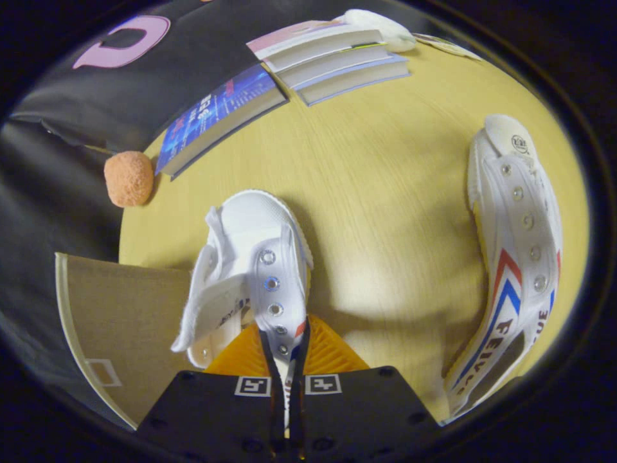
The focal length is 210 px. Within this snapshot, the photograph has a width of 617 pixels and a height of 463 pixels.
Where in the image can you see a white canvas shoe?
[256,270]

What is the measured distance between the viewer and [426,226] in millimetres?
160

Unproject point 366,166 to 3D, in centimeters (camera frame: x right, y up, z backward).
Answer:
(5.6, 7.2, -19.0)

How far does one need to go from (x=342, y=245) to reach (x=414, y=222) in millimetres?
69

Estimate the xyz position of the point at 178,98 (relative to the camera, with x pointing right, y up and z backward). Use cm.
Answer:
(-40.4, 51.4, -45.2)

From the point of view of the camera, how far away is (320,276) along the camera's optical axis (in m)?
0.189

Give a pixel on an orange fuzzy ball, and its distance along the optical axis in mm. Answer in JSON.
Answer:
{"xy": [128, 177], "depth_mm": 295}

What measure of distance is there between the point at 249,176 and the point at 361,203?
0.142m

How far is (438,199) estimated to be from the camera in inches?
6.26

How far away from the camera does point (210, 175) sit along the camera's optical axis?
0.276 metres

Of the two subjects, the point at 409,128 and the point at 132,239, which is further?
the point at 132,239

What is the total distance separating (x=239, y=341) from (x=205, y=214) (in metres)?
0.218

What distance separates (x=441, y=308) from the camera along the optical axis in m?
0.140

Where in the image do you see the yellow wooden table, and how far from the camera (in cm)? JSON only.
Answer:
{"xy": [384, 192], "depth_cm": 18.0}

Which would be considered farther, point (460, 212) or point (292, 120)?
point (292, 120)

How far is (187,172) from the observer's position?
30.5 centimetres

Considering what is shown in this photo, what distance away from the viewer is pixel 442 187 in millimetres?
159

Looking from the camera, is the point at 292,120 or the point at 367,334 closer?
the point at 367,334

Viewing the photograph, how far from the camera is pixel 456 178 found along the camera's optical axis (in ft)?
0.504

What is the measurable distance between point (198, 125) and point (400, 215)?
33.6 centimetres
